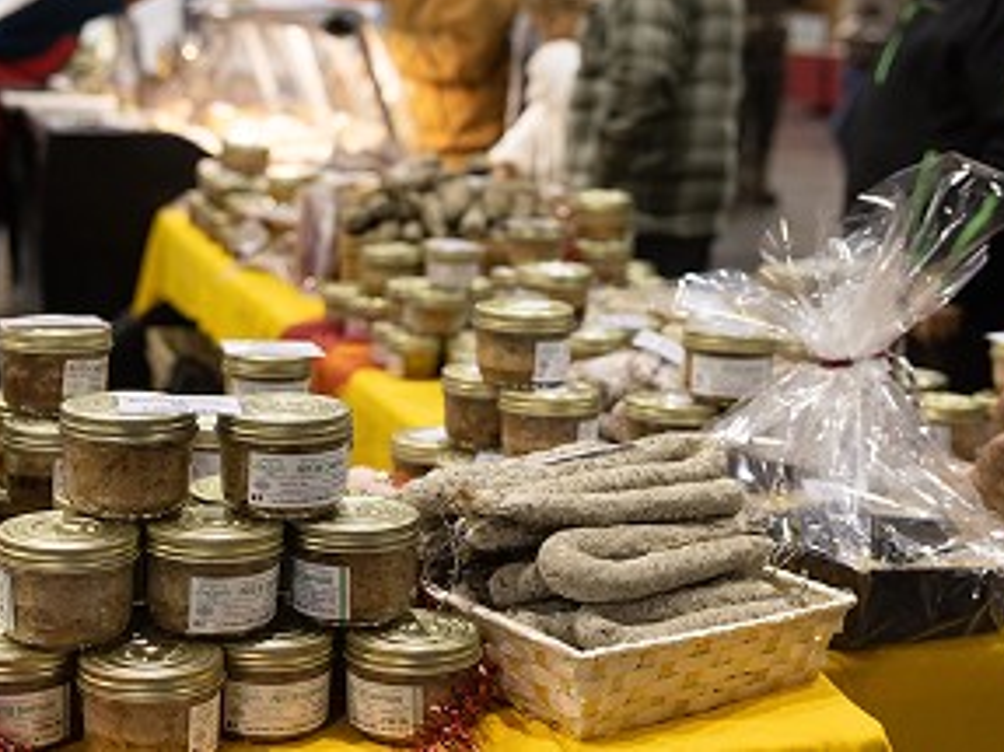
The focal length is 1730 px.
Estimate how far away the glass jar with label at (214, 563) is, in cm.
156.2
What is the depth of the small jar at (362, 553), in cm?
162.1
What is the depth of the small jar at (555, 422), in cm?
214.1
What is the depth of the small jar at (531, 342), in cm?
224.8
